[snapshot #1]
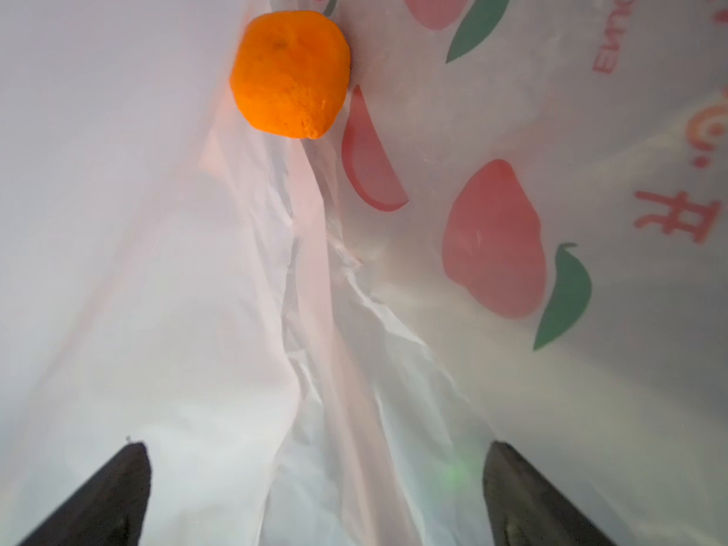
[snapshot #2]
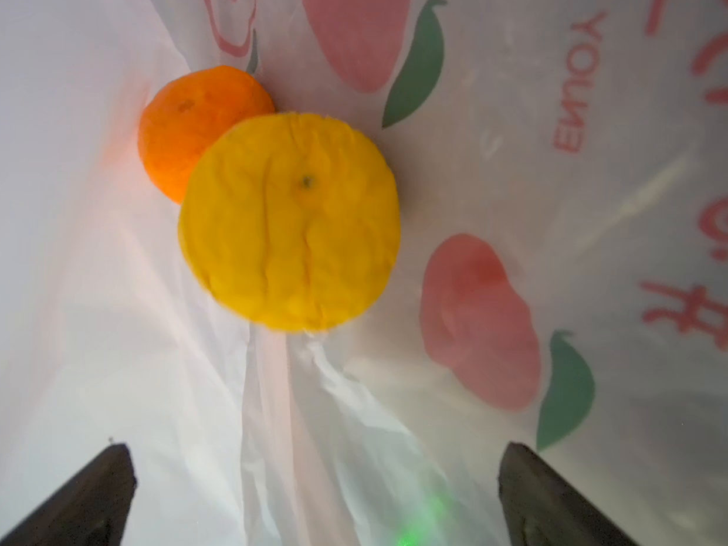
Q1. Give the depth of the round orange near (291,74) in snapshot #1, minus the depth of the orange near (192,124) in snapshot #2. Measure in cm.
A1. 2.3 centimeters

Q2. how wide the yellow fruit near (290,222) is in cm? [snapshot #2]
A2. 6.6 centimeters

